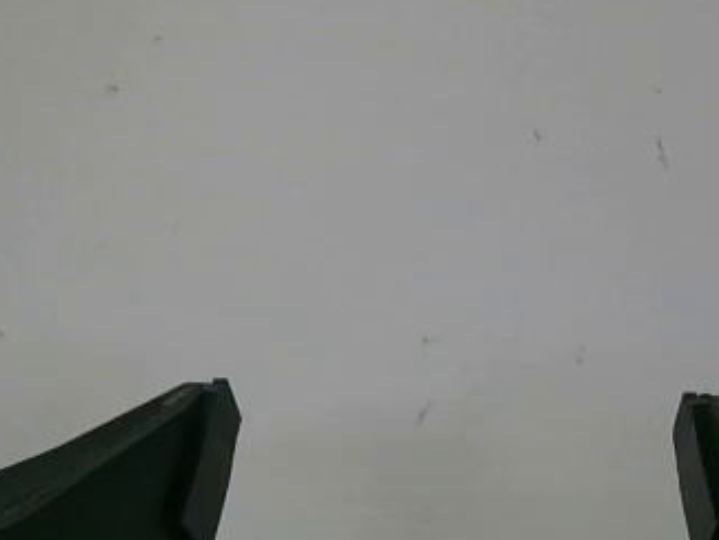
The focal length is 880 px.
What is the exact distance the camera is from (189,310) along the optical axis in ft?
0.942

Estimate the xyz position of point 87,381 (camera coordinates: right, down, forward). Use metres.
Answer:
(-0.081, 0.034, 0.277)

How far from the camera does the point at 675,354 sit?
9.83 inches

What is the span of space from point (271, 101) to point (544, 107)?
10.4 cm

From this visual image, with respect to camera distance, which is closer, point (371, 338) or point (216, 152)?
point (371, 338)

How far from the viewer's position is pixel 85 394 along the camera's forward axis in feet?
0.896

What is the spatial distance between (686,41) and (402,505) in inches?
8.62

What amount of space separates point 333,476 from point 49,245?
13.6cm

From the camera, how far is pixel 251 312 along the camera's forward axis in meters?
0.284

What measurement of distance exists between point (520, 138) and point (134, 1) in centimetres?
18.8

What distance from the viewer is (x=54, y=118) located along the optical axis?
355 mm

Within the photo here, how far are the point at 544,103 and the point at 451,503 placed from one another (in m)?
0.162

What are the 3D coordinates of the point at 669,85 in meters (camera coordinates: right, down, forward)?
(0.117, -0.070, 0.321)

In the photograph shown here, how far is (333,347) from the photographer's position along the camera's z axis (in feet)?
0.887

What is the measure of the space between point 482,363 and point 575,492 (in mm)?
49

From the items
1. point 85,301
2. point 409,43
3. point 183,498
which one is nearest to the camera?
point 183,498

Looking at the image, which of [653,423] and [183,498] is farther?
[653,423]

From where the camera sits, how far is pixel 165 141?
1.111 feet

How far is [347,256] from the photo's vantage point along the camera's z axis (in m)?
0.292

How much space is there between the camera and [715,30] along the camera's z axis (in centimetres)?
33.8

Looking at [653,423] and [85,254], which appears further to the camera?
[85,254]

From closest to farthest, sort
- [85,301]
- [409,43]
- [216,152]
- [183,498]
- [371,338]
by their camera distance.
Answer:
[183,498], [371,338], [85,301], [216,152], [409,43]

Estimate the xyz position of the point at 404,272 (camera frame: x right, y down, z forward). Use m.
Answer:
(0.015, 0.001, 0.284)
